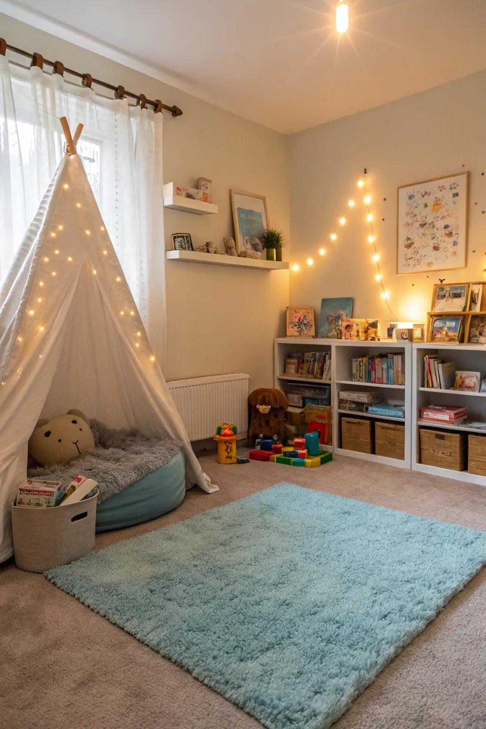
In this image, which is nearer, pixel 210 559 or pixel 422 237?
pixel 210 559

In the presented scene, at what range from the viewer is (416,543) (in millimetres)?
2516

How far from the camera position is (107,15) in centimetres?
303

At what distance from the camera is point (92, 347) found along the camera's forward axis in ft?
10.8

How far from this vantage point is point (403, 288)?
4176 mm

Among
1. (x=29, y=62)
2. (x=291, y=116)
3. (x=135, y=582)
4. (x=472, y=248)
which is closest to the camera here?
(x=135, y=582)

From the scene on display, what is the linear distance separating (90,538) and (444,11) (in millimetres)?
3351

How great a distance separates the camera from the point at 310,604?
1.98m

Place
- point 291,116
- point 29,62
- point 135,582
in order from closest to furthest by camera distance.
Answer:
point 135,582
point 29,62
point 291,116

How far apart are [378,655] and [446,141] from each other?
3564 mm

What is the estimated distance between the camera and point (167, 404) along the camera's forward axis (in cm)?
320

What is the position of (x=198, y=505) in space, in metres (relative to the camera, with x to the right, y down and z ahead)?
(-0.26, 0.82, 3.07)

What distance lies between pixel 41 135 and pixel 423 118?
2.76m

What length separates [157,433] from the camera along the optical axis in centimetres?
329

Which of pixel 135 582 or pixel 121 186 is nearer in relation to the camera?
pixel 135 582

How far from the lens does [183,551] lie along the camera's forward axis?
243cm

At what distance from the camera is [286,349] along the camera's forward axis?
15.9ft

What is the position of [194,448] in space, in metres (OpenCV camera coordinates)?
(-0.39, 0.67, 4.21)

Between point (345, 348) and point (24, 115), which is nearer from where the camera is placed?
point (24, 115)

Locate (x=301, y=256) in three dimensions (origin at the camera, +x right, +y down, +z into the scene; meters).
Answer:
(0.54, -1.01, 4.89)

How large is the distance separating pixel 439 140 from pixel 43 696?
4.10 m

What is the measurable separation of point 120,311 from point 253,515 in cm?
138

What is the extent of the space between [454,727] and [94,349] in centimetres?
262
